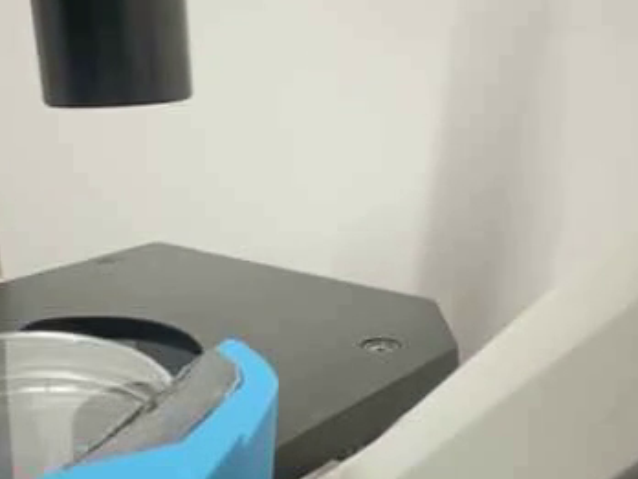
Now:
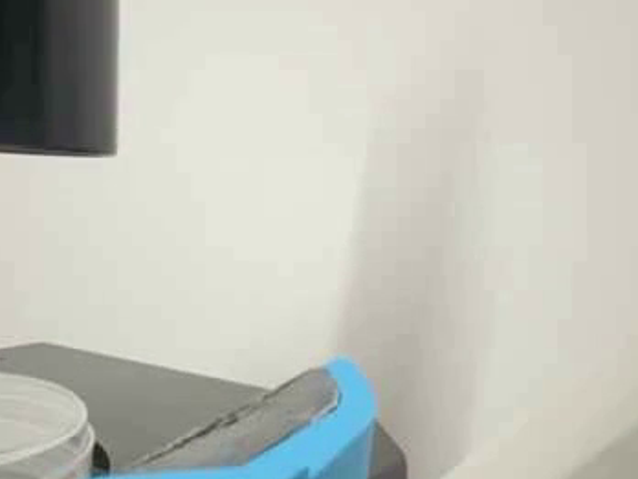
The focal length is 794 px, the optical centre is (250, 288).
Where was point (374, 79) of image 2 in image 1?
[438, 81]
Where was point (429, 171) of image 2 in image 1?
[490, 164]
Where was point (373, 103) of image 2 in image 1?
[437, 103]
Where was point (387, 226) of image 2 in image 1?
[455, 216]
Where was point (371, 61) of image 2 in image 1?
[434, 65]
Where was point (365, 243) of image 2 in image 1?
[436, 231]
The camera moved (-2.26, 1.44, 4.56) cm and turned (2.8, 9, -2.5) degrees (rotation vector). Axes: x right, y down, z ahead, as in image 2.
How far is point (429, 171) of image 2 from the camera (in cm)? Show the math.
Same point in image 1: (490, 164)
Lens distortion: small
Without the rotation = (490, 164) rotated by (-2.8, -9, 2.5) degrees = (362, 215)
Shift in x = 362 − 429 = -67 px
Pixels from centre = 362 − 250 = 112 px
Depth = (focal length × move right − pixels from centre × move ahead) / shift = (794 × (-2.26) − 112 × 4.56) / (-67) = (-1794.44 − 510.72) / (-67) = -2305.16 / (-67) = 34.4 cm
